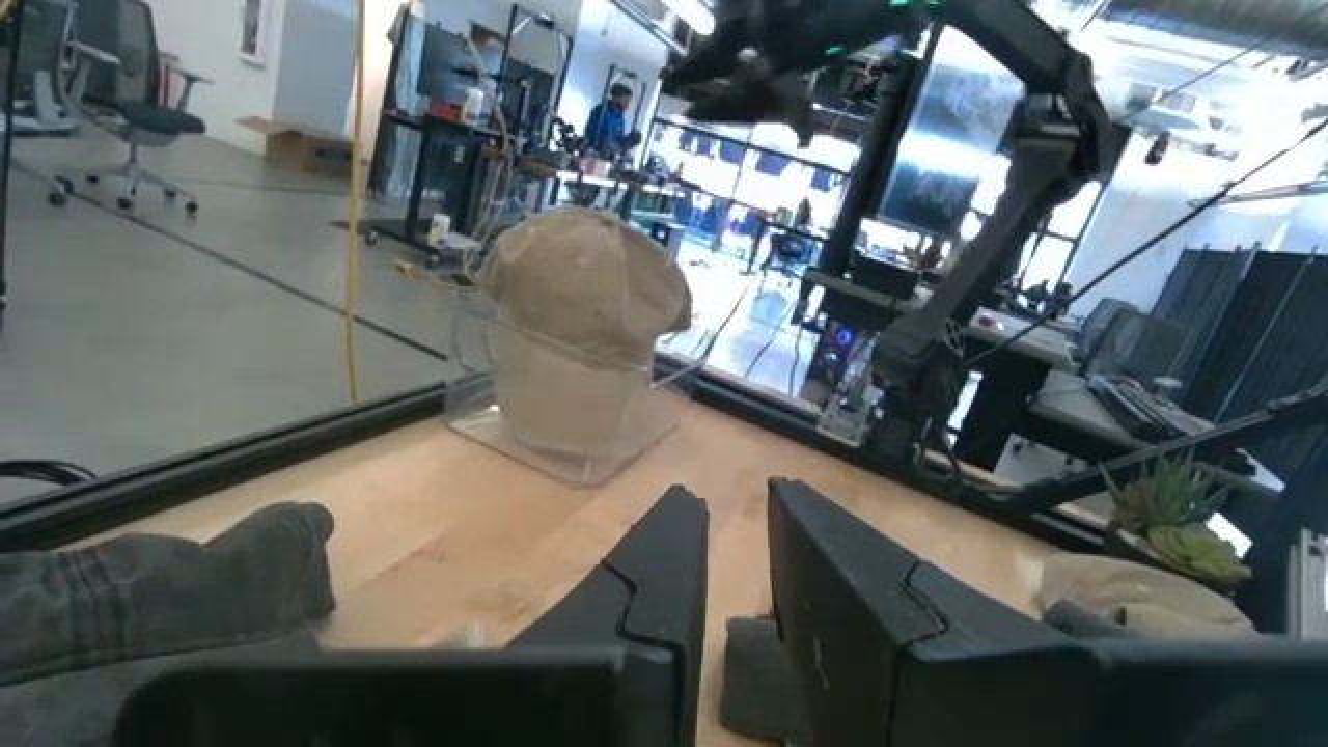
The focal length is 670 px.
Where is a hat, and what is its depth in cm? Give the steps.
Location: (584, 281)
Opposite edges: (584, 210), (584, 455)
Size in the image = 455 - 210 = 245 px
Physical size: about 19.6 cm
Depth = focal length * physical size / size in the image = 670 * 19.6 / 245 = 53.6 cm
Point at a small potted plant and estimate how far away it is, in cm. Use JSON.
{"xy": [1158, 536], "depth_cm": 60.2}
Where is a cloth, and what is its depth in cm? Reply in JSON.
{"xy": [1154, 602], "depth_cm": 51.9}
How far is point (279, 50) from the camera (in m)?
5.27
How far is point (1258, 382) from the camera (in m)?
3.89
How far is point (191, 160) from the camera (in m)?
5.10
